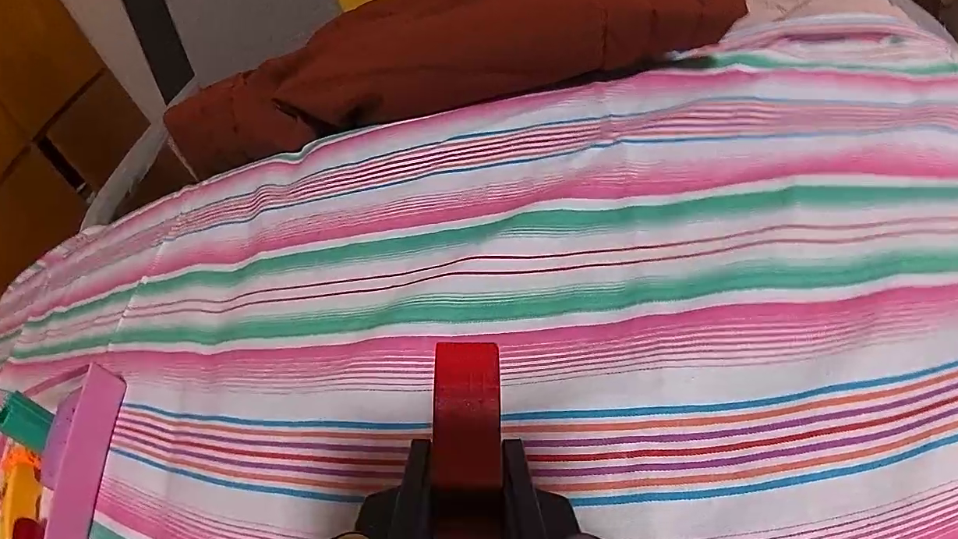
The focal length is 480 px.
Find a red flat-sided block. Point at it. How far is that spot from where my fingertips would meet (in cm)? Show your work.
Where the fingertips would meet: pixel (469, 457), depth ≈ 12.9 cm
Red flat-sided block: pixel (464, 465), depth ≈ 10.1 cm
Ahead = object depth − fingertip depth = 10.1 − 12.9 = -2.8 cm
Right of the fingertips ≈ -0.1 cm
Down from the fingertips ≈ -0.6 cm
Straight-line distance = √(ahead² + right² + down²) = √((-2.8)² + (-0.1)² + (-0.6)²) = 2.9 cm
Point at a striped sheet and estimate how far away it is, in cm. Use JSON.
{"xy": [785, 282], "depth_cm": 16.5}
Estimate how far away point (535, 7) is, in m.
0.250
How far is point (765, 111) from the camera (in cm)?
21.7
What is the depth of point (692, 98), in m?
0.238
